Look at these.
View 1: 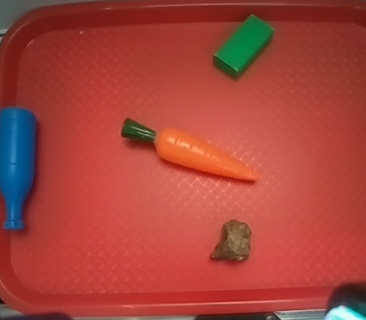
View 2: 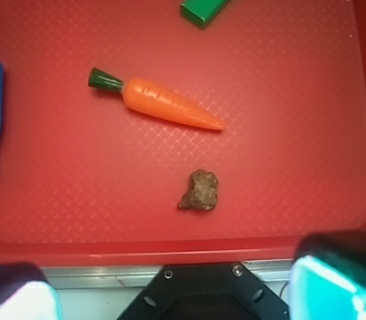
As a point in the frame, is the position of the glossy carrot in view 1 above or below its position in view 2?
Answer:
below
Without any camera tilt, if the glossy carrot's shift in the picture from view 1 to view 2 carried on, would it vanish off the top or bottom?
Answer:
top
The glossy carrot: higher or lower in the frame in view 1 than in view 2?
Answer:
lower
